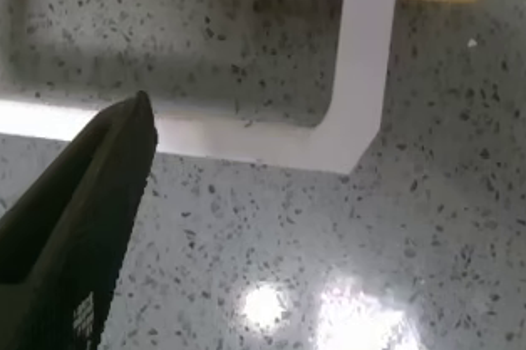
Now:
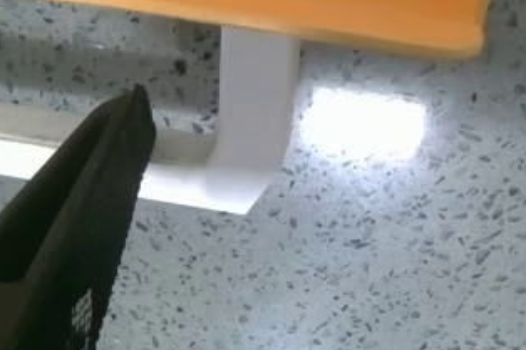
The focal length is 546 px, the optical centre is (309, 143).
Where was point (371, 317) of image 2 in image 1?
out of view
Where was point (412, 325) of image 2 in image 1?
out of view
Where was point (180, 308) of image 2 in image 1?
out of view
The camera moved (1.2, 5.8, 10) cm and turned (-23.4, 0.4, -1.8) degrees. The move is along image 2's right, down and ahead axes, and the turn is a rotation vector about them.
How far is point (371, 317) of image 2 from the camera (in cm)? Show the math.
In image 1: out of view, so can't triangulate
Depth: about 18.4 cm
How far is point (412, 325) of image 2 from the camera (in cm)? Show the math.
In image 1: out of view, so can't triangulate
Depth: about 18.4 cm
